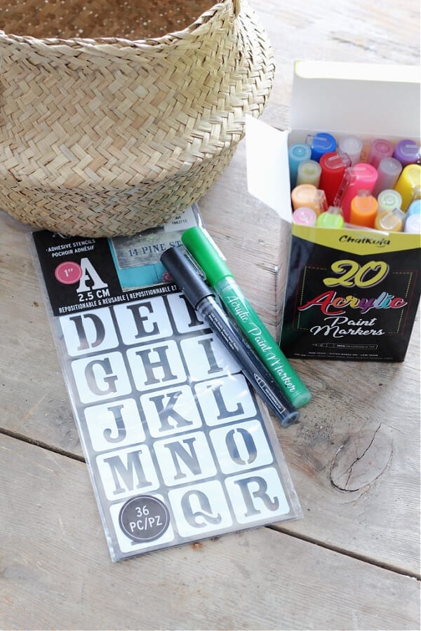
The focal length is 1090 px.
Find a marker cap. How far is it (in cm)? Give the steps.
Location: (185, 275)
Edge pixels: (165, 249), (202, 299)
Apparent size = sqrt((202 - 165)**2 + (299 - 249)**2) = 62 px
Real size ~ 4.0 cm
Depth = focal length * real size / apparent size = 1090 * 4.0 / 62 = 70.3 cm
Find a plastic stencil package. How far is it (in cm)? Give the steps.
Location: (156, 397)
Edge pixels: (83, 238), (218, 535)
Apparent size = sqrt((218 - 83)**2 + (535 - 238)**2) = 326 px
Real size ~ 20.4 cm
Depth = focal length * real size / apparent size = 1090 * 20.4 / 326 = 68.2 cm
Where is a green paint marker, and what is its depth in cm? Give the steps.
Location: (244, 315)
Edge pixels: (188, 229), (304, 404)
Apparent size = sqrt((304 - 188)**2 + (404 - 229)**2) = 210 px
Real size ~ 13.3 cm
Depth = focal length * real size / apparent size = 1090 * 13.3 / 210 = 69.0 cm
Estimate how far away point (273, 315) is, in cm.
71.2
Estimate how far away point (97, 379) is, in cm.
68.5
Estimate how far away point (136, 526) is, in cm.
64.3
